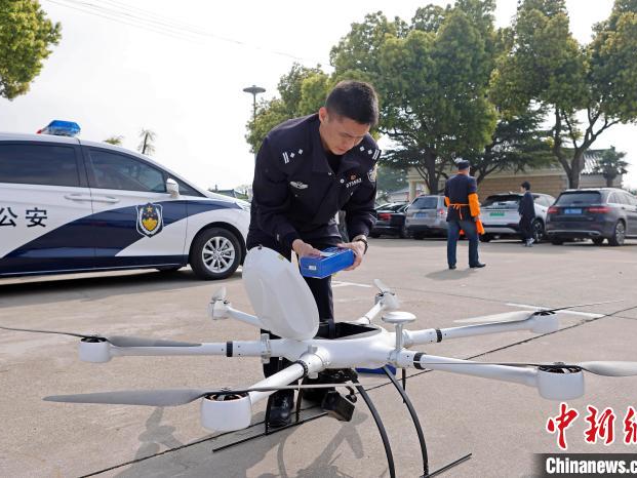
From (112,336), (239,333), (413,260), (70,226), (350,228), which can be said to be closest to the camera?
(112,336)

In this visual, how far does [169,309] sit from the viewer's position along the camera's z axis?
5026mm

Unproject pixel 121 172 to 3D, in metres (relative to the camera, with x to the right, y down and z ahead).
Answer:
(-2.27, -0.76, 6.36)

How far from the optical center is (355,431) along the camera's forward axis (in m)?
2.38

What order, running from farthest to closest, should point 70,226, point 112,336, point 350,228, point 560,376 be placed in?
point 70,226, point 350,228, point 112,336, point 560,376

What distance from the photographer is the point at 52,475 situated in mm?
2001

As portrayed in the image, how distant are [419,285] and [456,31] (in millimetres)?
21330

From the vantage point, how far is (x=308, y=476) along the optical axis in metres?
1.99

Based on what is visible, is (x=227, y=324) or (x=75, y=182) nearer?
(x=227, y=324)

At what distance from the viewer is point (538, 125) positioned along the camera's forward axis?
3128cm

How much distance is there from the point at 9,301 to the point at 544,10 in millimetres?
23175

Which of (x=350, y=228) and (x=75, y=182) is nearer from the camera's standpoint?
(x=350, y=228)

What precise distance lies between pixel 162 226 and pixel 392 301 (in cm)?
429

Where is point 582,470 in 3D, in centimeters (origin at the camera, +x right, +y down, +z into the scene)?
(98, 86, 206)

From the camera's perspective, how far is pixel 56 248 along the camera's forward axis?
19.2 ft

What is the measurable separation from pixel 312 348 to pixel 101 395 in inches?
28.7

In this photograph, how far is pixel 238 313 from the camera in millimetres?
2843

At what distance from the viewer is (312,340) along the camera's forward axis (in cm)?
205

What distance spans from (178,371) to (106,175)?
3.76m

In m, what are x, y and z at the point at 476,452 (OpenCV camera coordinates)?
(0.62, 0.84, 2.17)

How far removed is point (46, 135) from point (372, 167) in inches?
190

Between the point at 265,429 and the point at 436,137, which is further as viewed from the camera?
the point at 436,137

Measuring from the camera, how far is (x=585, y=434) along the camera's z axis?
2.35 meters
